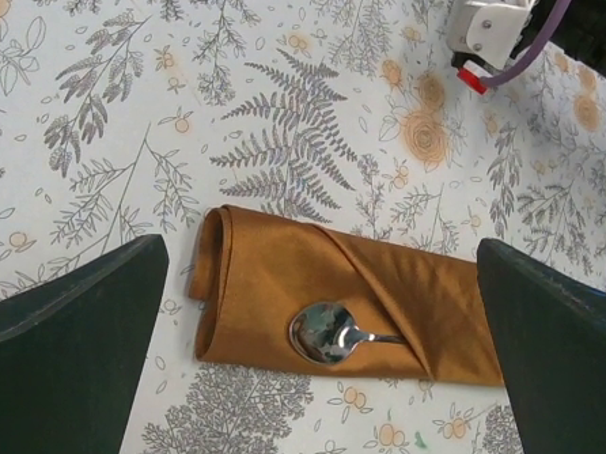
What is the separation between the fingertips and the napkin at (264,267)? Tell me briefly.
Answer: 0.150 m.
